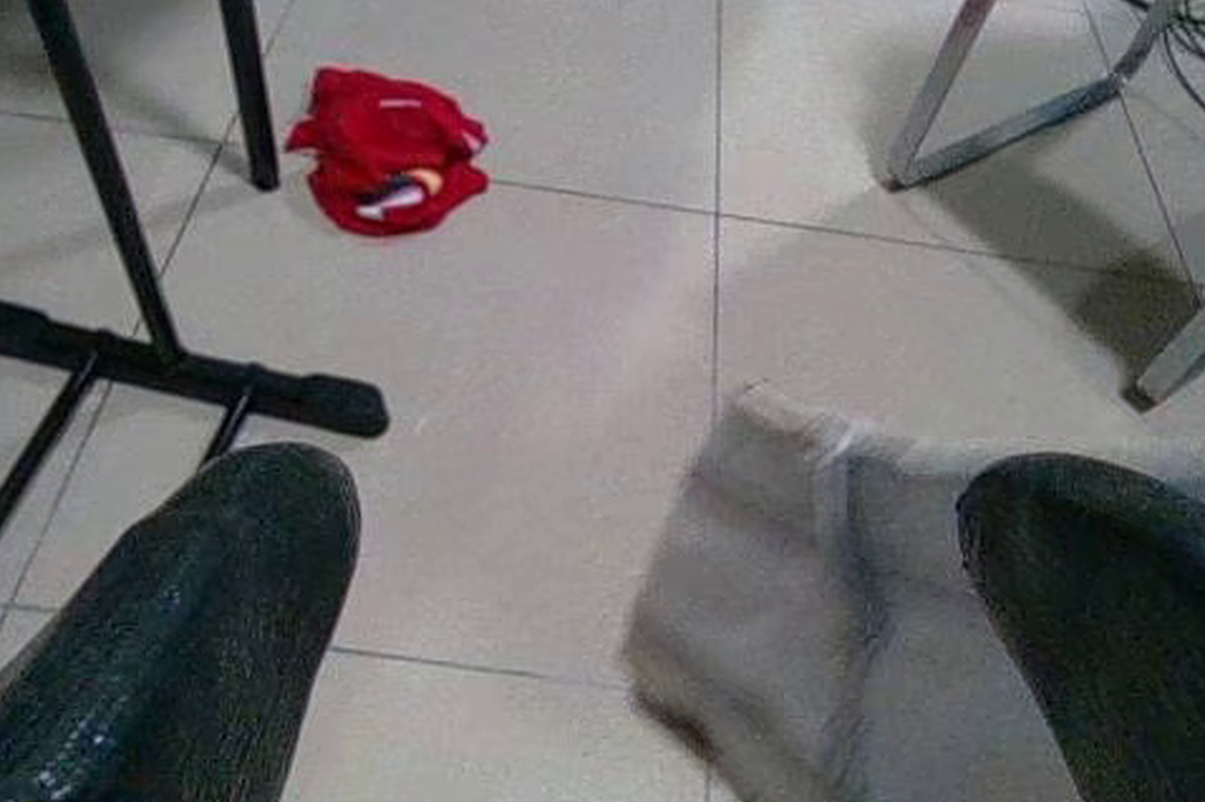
The fabric at (394, 142) measures 22 centimetres across.
Along the camera's viewing axis, the fabric at (394, 142) is 108 centimetres out.
